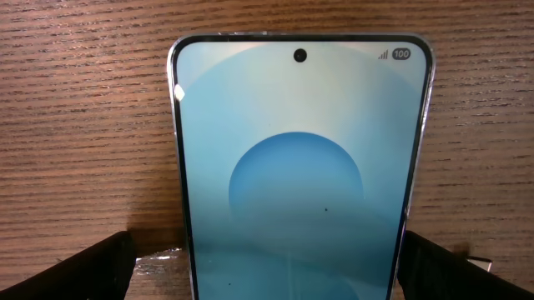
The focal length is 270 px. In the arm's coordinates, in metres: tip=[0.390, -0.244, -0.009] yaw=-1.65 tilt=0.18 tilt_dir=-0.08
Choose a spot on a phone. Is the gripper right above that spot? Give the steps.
Phone: at (301, 183)
Going straight down, the gripper lands at: (264, 246)
Error right in the picture ≈ 0.011 m
Error up in the picture ≈ 0.026 m
Picture right, in the arm's axes = (cos(yaw), sin(yaw)) = (cos(-1.65), sin(-1.65)) = (-0.079, -0.997)
Picture up, in the arm's axes = (-sin(yaw), cos(yaw)) = (0.997, -0.079)
Move = error right × picture right + error up × picture up = 0.011 × (-0.079, -0.997) + 0.026 × (0.997, -0.079) = (0.025, -0.013) m
Goal = tip + move = (0.390, -0.244) + (0.025, -0.013) = (0.415, -0.257) m
Distance to move = √(0.025² + (-0.013)²) = 0.028 m
Lined up (within 0.02 m)? 0.028 ≥ 0.02, so no
